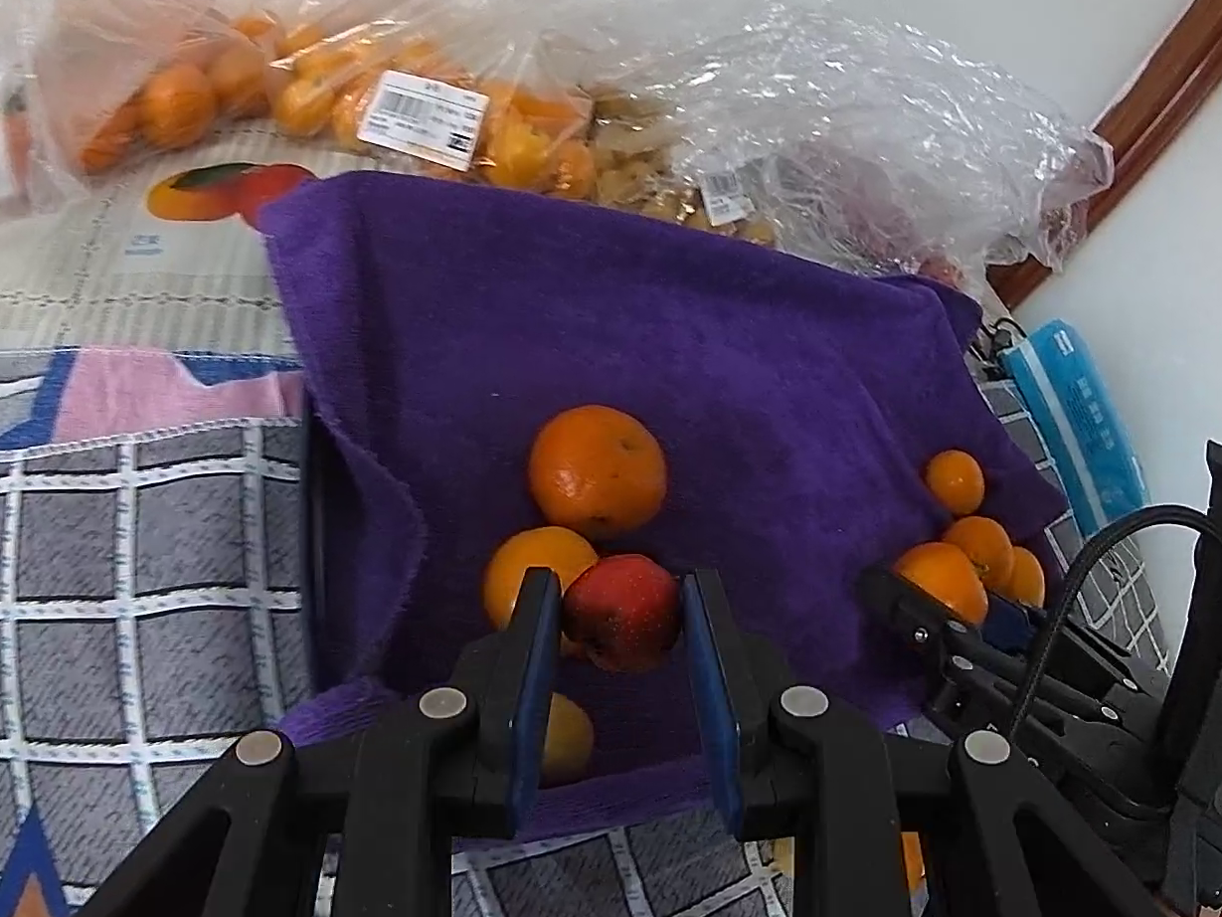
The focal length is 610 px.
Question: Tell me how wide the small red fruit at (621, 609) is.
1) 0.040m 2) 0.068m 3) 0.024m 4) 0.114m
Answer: 3

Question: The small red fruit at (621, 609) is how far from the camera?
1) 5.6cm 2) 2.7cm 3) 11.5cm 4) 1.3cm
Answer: 3

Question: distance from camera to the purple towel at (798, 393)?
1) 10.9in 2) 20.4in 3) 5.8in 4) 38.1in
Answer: 1

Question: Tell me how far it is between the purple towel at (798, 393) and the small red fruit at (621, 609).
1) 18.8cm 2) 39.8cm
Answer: 1

